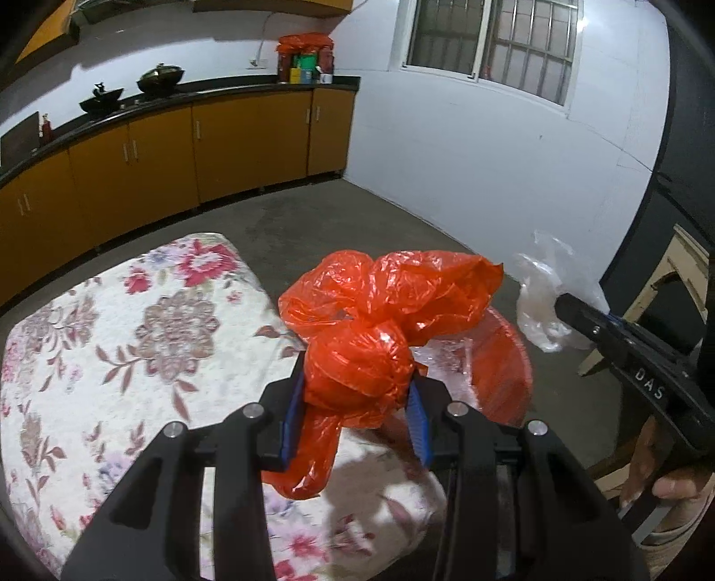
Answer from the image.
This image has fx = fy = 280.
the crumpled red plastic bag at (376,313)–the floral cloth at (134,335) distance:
14.0 inches
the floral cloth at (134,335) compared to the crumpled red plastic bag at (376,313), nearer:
the crumpled red plastic bag
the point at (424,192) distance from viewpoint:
64.2 inches
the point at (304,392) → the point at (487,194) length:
60.2 inches
